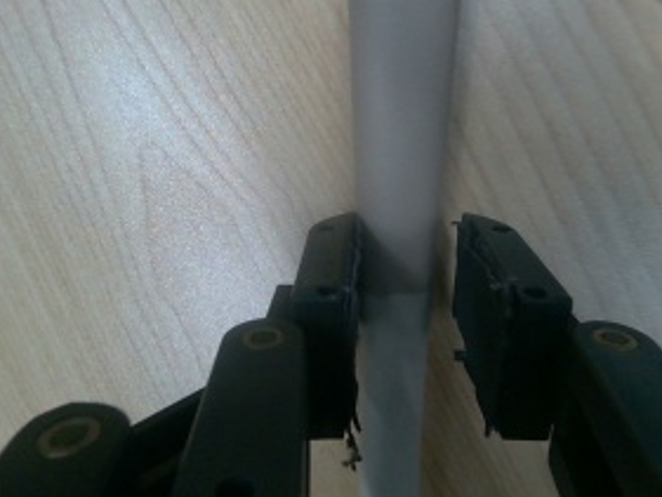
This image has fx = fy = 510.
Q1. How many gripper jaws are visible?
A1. Two gripper jaws are visible.

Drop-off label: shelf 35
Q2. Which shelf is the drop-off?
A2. The drop-off is shelf 35.

Q3. Is the surface at column 524, row 83 nearer the camera than the spot at pixel column 401, row 130, or is it the reverse? Tell me briefly.
A3. Closer: the spot at pixel column 401, row 130

Q4. Let me know the depth of the surface at column 83, row 41. Answer in m. Round it. Tell me briefly.
A4. The camera is 0.11m from the surface at column 83, row 41.

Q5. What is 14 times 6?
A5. 14 times 6 is 84.

Q6. Check whether the distance from the camera to the surface at column 328, row 429 exceeds 0.1m.
A6. Nope

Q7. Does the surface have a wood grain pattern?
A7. Yes, it does.

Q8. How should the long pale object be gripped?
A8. Center the jaws around it and close them gently from both sides.

Q9. Estimate the camera's range to the surface at column 484, row 382. Answer in m. Round it. Tell me briefly.
A9. It's roughly 0.08m from the lens.

